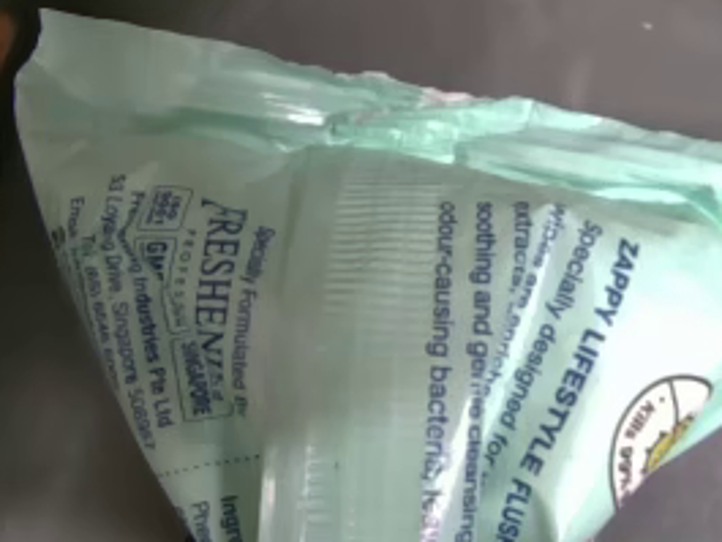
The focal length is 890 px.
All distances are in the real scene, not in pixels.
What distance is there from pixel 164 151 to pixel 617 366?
0.05 metres

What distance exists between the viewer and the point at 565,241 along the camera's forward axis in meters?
0.07

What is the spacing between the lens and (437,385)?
0.231 feet

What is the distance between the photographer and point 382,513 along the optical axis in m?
0.07

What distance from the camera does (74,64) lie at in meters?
0.09

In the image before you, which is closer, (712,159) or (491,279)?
(491,279)

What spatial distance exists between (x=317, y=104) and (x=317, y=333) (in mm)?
31

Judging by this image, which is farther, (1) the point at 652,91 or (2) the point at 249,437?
(1) the point at 652,91

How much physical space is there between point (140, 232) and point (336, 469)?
0.03 m

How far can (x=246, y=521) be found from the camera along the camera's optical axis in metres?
0.07

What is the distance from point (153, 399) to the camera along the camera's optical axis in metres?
0.08

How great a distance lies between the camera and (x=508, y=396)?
0.07 meters

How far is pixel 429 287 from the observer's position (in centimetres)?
7.2

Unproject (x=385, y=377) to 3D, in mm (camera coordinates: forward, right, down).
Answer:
(71, 2, 8)

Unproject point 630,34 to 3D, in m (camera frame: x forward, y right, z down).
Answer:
(0.104, 0.032, -0.028)

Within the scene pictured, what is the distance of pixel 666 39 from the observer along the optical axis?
103 millimetres

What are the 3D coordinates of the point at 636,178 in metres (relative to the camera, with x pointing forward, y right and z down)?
(0.099, 0.031, -0.010)

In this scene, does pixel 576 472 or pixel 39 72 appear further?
pixel 39 72

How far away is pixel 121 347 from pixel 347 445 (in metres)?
0.02
